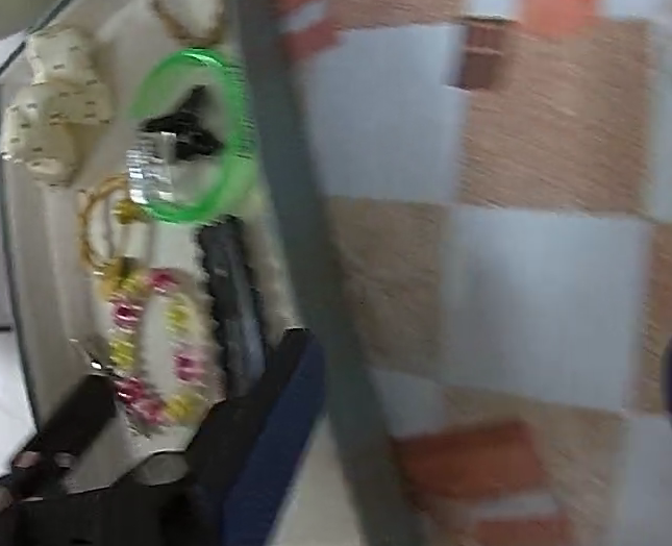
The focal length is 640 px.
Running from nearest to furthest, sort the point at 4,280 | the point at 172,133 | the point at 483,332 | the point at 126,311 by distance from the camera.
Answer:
the point at 483,332, the point at 172,133, the point at 126,311, the point at 4,280

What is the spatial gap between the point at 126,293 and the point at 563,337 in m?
0.21

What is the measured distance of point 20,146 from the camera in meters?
0.29

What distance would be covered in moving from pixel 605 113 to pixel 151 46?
22.7cm

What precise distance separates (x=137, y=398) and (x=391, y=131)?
0.19 meters

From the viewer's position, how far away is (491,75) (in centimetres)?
20.5

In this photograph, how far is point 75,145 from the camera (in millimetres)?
333

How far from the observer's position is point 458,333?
219 mm

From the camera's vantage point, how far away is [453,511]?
226mm

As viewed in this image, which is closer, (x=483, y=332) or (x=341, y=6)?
(x=483, y=332)

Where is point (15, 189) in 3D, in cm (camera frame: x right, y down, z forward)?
(-20.0, -4.2, 35.7)

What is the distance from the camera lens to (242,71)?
8.85 inches

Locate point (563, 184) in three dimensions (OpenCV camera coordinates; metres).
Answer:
(0.072, -0.027, 0.193)

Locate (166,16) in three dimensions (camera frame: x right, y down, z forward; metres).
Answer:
(-0.090, -0.122, 0.295)

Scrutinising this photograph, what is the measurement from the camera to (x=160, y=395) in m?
0.31

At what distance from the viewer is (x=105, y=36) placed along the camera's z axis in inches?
13.05

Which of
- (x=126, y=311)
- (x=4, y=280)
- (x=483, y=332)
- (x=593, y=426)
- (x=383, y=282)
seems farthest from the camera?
(x=4, y=280)

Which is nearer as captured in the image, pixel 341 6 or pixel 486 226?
pixel 486 226

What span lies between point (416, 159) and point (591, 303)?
80mm

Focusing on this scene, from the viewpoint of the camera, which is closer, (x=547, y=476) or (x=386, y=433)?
(x=547, y=476)

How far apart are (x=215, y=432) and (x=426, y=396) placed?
14.1cm

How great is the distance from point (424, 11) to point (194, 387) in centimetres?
18.9

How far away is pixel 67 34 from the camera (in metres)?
0.30
